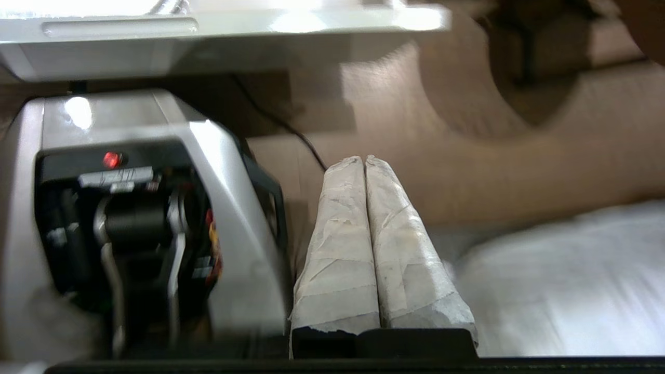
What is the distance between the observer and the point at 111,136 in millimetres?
595

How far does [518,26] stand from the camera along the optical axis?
873 millimetres

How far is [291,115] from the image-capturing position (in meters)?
0.864

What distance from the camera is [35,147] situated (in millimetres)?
584

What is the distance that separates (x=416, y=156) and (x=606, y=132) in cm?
59.8

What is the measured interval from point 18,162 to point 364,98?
72.6 cm

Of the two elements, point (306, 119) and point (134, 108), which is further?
point (306, 119)

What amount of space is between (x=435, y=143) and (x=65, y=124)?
825 millimetres

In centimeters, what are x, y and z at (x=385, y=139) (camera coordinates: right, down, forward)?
(13.9, -13.5, 90.7)

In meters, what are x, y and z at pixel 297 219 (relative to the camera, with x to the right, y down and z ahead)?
(-0.099, 0.081, 0.919)

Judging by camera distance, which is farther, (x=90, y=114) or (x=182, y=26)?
(x=90, y=114)

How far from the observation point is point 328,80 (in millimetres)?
859

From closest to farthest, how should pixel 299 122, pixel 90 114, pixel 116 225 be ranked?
1. pixel 90 114
2. pixel 116 225
3. pixel 299 122

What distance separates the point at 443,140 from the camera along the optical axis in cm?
92.8

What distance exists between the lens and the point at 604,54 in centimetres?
94.0

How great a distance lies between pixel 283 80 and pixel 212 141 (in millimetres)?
307

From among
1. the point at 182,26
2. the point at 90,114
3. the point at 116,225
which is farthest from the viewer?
the point at 116,225

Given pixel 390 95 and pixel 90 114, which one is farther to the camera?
pixel 390 95

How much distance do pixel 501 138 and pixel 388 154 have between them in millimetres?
333

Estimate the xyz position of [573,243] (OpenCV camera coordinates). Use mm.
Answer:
(439, 99, 611)

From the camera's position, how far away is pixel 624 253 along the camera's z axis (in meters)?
0.560

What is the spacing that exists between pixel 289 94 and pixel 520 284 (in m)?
0.654

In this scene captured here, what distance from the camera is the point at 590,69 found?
949mm
